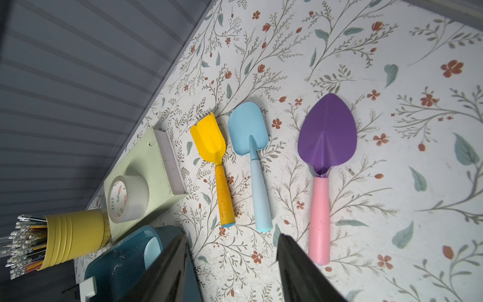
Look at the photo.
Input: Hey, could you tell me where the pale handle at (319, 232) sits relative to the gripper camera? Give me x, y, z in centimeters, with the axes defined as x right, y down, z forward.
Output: (10.8, 9.9, 21.3)
